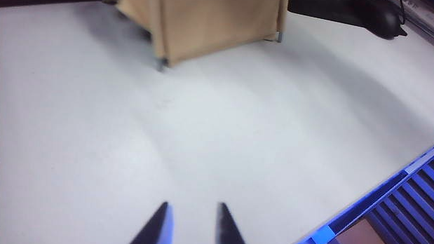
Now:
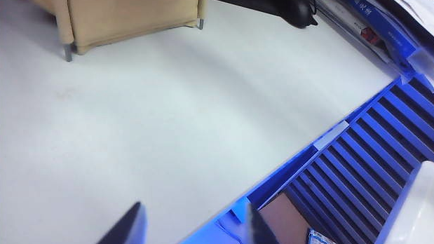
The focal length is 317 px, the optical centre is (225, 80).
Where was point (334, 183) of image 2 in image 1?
[425, 212]
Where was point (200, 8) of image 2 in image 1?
[280, 22]
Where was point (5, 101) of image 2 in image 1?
[109, 109]
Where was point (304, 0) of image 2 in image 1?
[391, 10]
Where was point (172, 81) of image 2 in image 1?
[253, 94]
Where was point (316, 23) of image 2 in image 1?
[405, 33]
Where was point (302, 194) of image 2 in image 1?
[386, 222]
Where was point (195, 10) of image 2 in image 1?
[274, 24]
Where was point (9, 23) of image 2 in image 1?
[112, 40]
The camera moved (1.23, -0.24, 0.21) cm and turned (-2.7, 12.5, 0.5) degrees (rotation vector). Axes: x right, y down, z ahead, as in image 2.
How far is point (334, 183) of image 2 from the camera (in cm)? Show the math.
Same point in image 1: (425, 212)
Lens distortion: small
Without the rotation = (425, 212) rotated by (2.7, -12.5, -0.5) degrees = (337, 181)
Parallax in x = 337 − 334 = 3 px, too small to triangulate
Depth by eye ≈ 108.5 cm
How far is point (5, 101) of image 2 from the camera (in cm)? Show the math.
Same point in image 1: (109, 109)
Lens distortion: small
Without the rotation = (109, 109) rotated by (2.7, -12.5, -0.5) degrees = (23, 98)
Parallax in x = 23 − 5 = 18 px
Pixels from centre = 23 − 225 = -202 px
Depth = (focal length × move right − pixels from centre × move ahead) / parallax = (317 × 1.23 − (-202) × 0.21) / 18 = (389.91 − (-42.42)) / 18 = 432.33 / 18 = 24.0 cm
